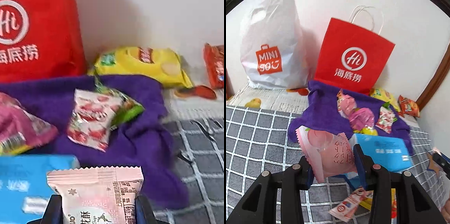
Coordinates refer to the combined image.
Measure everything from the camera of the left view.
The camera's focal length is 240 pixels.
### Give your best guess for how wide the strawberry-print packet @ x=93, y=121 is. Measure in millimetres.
around 57 millimetres

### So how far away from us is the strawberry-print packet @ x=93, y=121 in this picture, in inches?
around 12.3 inches

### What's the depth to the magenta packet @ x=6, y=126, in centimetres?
around 28.8 centimetres

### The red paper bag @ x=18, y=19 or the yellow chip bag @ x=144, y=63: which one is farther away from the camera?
the yellow chip bag

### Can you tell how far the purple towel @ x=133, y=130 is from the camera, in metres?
around 0.305 metres

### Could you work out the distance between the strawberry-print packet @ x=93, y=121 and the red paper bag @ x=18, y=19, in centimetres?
around 22.5 centimetres

